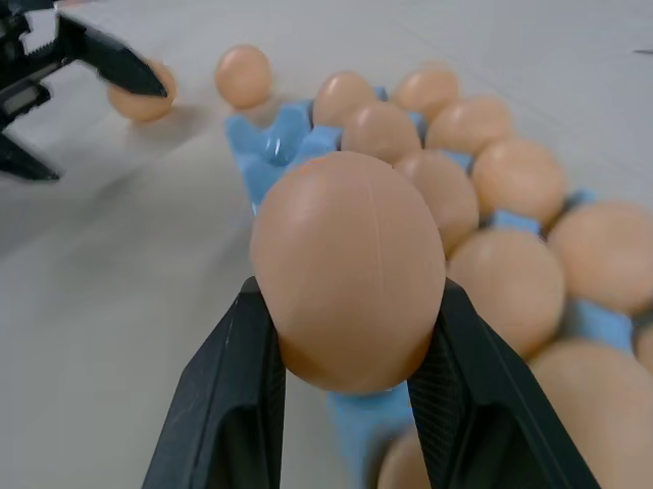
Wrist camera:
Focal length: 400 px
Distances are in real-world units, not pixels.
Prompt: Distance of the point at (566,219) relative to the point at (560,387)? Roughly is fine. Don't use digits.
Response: Eight centimetres

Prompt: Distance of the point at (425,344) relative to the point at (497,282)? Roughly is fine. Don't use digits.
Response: Eight centimetres

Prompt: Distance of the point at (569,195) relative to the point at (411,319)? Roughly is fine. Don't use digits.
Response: Fifteen centimetres

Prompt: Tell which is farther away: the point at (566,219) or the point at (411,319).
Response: The point at (566,219)

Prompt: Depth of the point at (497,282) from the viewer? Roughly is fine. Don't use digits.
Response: Thirteen centimetres

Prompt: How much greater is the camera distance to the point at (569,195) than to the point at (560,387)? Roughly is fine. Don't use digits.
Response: Seven centimetres

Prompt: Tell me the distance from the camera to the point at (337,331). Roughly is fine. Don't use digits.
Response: Seven centimetres

